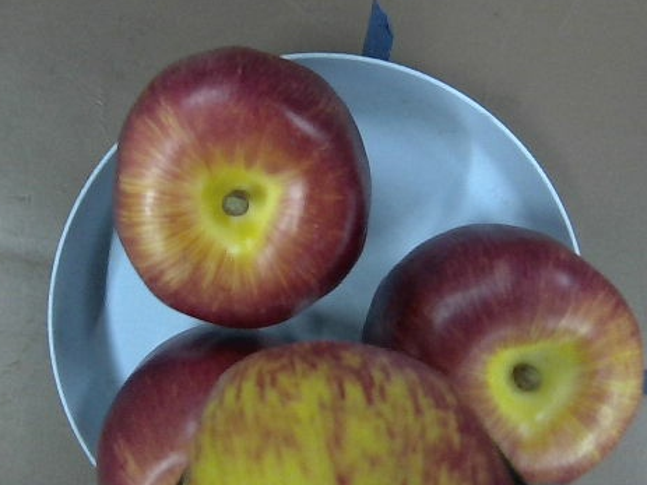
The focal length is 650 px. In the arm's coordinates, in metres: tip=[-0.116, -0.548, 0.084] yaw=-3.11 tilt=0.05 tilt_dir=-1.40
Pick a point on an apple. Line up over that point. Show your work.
Apple: at (242, 194)
Going straight down, the gripper lands at: (329, 367)
Error right in the picture ≈ -0.023 m
Error up in the picture ≈ 0.065 m
Picture right, in the arm's axes = (cos(yaw), sin(yaw)) = (cos(-3.11), sin(-3.11)) = (-1.000, -0.032)
Picture up, in the arm's axes = (-sin(yaw), cos(yaw)) = (0.032, -1.000)
Move = error right × picture right + error up × picture up = -0.023 × (-1.000, -0.032) + 0.065 × (0.032, -1.000) = (0.025, -0.064) m
New position = tip + move = (-0.116, -0.548) + (0.025, -0.064) = (-0.091, -0.612) m
Distance to move = √(0.025² + (-0.064)²) = 0.069 m
Lined up before the move (within 0.02 m)? 0.069 ≥ 0.02, so no
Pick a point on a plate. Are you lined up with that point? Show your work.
Plate: at (450, 168)
Going straight down, the gripper lands at: (329, 367)
Error right in the picture ≈ 0.043 m
Error up in the picture ≈ 0.073 m
Picture right, in the arm's axes = (cos(yaw), sin(yaw)) = (cos(-3.11), sin(-3.11)) = (-1.000, -0.032)
Picture up, in the arm's axes = (-sin(yaw), cos(yaw)) = (0.032, -1.000)
Move = error right × picture right + error up × picture up = 0.043 × (-1.000, -0.032) + 0.073 × (0.032, -1.000) = (-0.041, -0.074) m
New position = tip + move = (-0.116, -0.548) + (-0.041, -0.074) = (-0.157, -0.622) m
Distance to move = √((-0.041)² + (-0.074)²) = 0.085 m
Lined up (within 0.02 m)? 0.085 ≥ 0.02, so no
